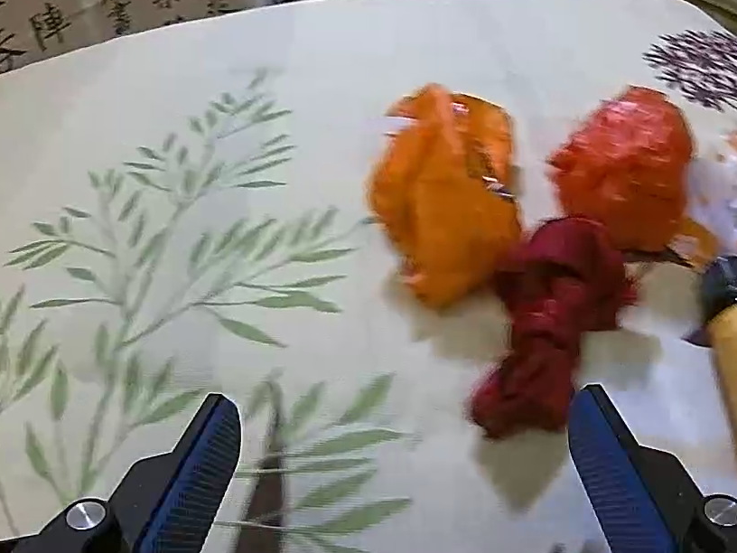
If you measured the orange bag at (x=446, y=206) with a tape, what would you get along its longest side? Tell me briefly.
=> Around 2.8 inches, longest side.
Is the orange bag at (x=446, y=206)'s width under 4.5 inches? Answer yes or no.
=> Yes
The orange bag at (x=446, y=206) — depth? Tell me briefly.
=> I'd estimate 6.3 inches.
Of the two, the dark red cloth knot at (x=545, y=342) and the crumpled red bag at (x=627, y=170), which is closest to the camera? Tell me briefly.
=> I'd say the dark red cloth knot.
